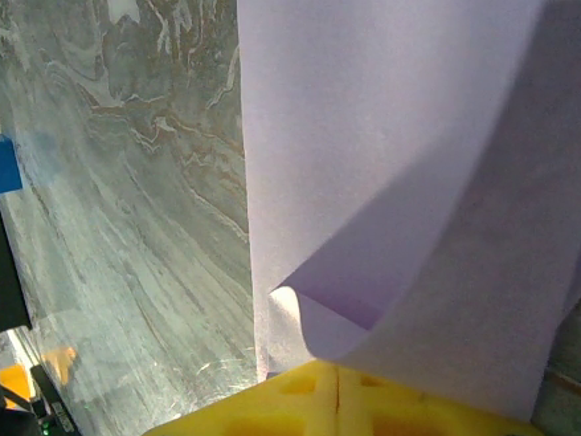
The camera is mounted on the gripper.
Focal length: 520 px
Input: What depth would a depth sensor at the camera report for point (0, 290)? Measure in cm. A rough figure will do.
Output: 47 cm
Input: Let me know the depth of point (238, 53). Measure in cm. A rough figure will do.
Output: 10 cm
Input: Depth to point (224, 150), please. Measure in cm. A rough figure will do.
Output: 11 cm
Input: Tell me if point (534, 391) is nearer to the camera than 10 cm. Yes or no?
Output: Yes
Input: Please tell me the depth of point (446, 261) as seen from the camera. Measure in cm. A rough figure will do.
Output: 7 cm
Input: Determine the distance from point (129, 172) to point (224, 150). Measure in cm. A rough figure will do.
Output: 7 cm
